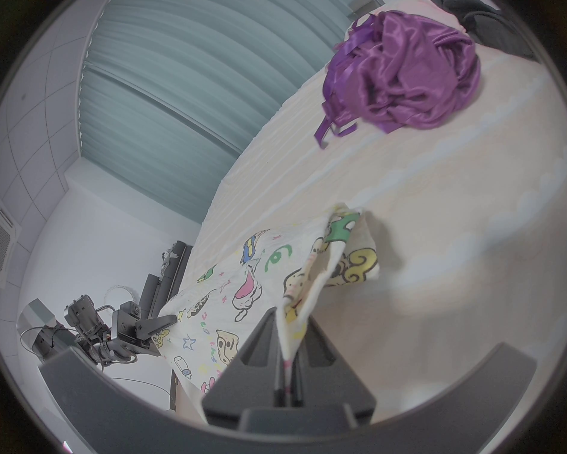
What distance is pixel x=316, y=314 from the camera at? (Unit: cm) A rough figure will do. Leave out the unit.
11

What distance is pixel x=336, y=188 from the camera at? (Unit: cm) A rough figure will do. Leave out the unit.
16

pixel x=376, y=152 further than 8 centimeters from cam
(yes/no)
Yes

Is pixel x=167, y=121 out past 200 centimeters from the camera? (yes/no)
No

